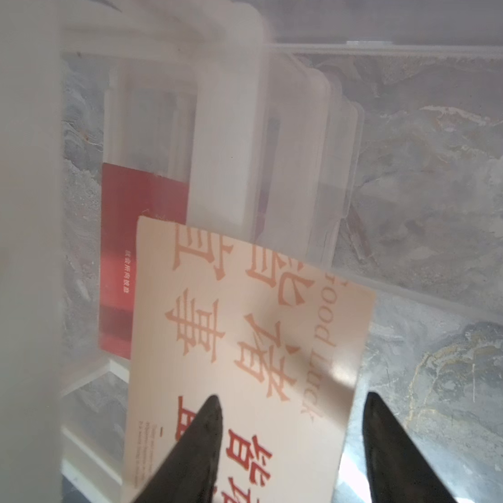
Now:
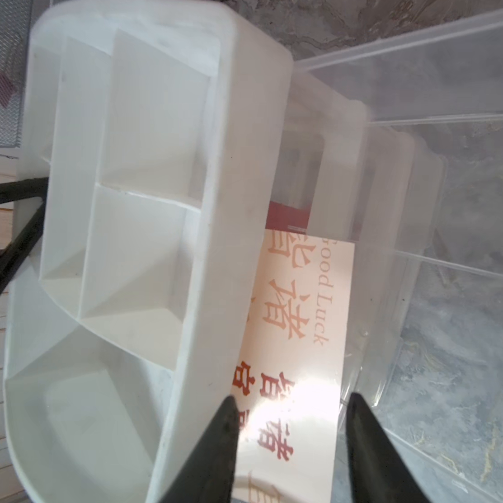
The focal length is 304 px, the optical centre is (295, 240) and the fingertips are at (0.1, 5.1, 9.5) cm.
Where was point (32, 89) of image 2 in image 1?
out of view
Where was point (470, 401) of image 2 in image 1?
[388, 378]
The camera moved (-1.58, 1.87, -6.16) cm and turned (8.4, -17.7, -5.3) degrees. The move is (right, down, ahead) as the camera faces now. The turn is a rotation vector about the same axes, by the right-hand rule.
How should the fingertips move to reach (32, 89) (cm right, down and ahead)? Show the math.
In image 1: out of view, so can't triangulate
Estimated depth ≈ 18.2 cm
Right of the camera ≈ -15.8 cm
Down from the camera ≈ -8.4 cm
From the fingertips = (right, down, depth) - fingertips = (-15.8, -8.4, 18.2) - (0.1, 5.1, 9.5) = (-15.9, -13.5, 8.7) cm
Between the fingers? no
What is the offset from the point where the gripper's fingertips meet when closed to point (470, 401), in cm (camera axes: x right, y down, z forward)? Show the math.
In image 1: (388, 378)
Lens distortion: small
With the camera's turn undone = (388, 378) rotated by (-8.4, 17.7, 5.3) degrees = (501, 481)
Shift in y = 481 - 401 = 80 px
Pixels from centre = 481 - 240 = 241 px
Depth = (focal length * move down - pixels from centre * move ahead) / shift = (304 * 1.87 - 241 * (-6.16)) / 80 = (568.48 - (-1484.56)) / 80 = 2053.04 / 80 = 25.7 cm
Right of the camera ≈ 14.9 cm
Down from the camera ≈ 12.9 cm
From the fingertips = (right, down, depth) - fingertips = (14.9, 12.9, 25.7) - (0.1, 5.1, 9.5) = (14.8, 7.8, 16.2) cm
Between the fingers? no
